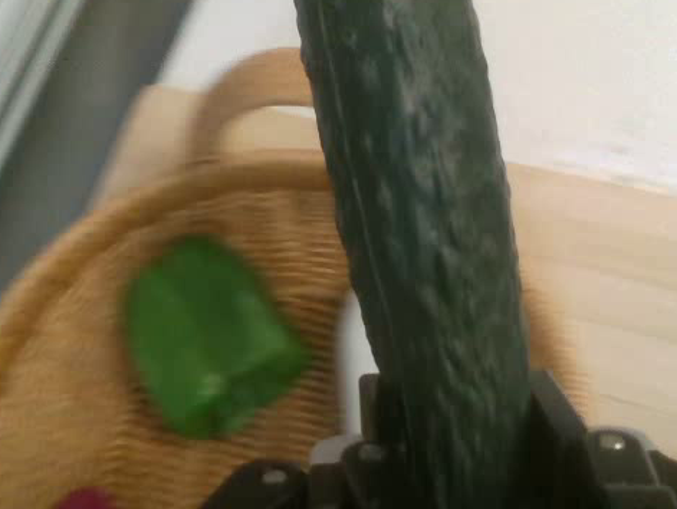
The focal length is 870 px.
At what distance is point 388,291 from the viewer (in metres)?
0.153

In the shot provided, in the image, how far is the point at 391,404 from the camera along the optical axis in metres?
0.159

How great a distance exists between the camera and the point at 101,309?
1.302 ft

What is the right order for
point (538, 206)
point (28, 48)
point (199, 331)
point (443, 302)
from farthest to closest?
point (28, 48)
point (538, 206)
point (199, 331)
point (443, 302)

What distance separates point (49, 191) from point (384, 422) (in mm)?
476

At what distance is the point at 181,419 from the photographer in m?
0.356

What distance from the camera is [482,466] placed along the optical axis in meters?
0.156

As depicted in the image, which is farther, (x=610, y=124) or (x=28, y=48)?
(x=28, y=48)

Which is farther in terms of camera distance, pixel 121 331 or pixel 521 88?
pixel 521 88

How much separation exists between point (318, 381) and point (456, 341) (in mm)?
266

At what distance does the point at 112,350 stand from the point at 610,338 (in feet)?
0.746

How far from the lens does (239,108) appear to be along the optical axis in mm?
389

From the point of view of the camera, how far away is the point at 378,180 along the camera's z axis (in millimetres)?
149

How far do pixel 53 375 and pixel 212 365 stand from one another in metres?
0.087

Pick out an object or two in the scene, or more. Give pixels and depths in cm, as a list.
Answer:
- cucumber (416,222): 14.9 cm

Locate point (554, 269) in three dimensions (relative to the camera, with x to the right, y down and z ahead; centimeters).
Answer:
(10.1, 0.7, 41.5)

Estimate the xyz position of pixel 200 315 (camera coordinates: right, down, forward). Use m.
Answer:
(-0.058, 0.026, 0.364)

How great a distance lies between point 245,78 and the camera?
0.384m
